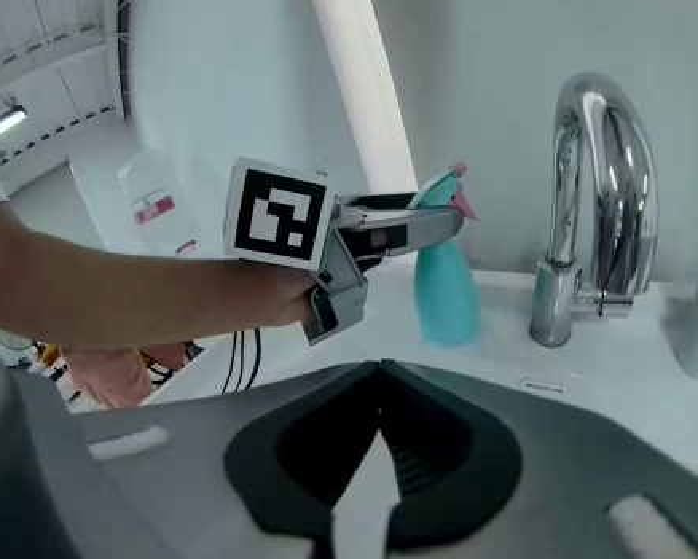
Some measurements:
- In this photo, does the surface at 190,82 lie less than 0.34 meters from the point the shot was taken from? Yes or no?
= no
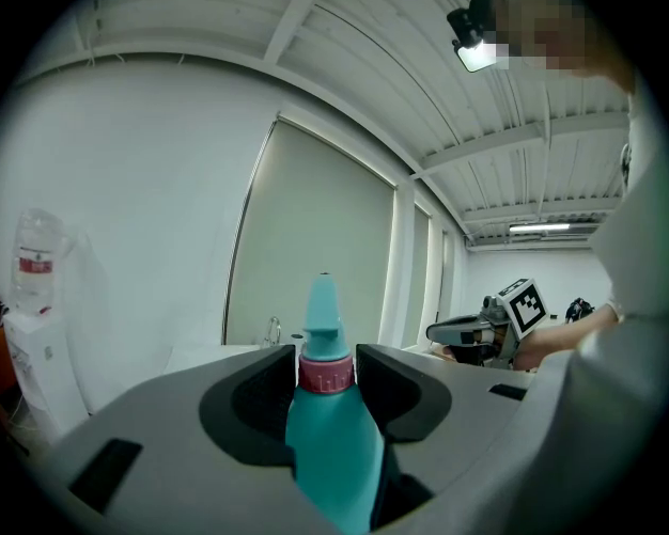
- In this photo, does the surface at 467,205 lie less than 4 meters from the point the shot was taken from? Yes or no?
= yes
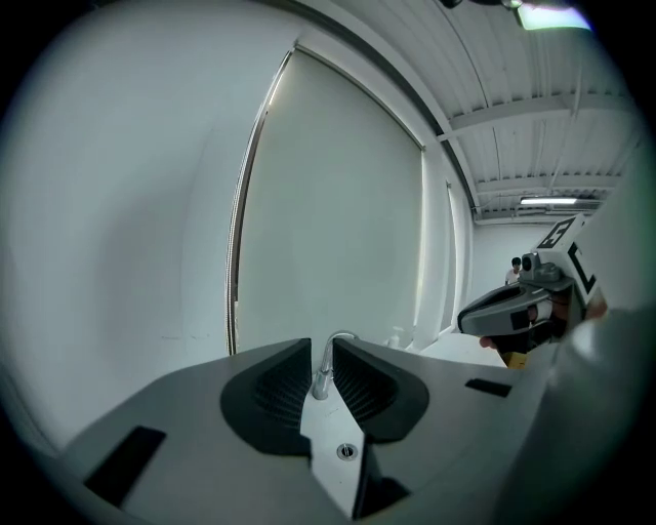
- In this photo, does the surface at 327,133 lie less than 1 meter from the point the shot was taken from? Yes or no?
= yes
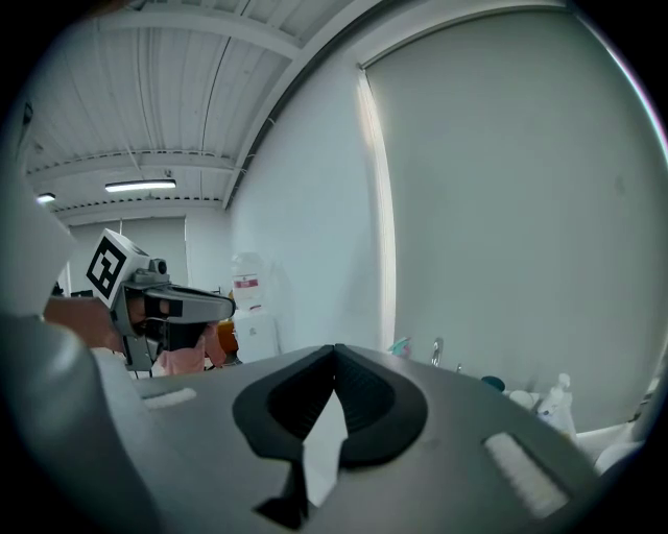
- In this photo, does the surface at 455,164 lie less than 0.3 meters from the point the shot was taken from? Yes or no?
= no
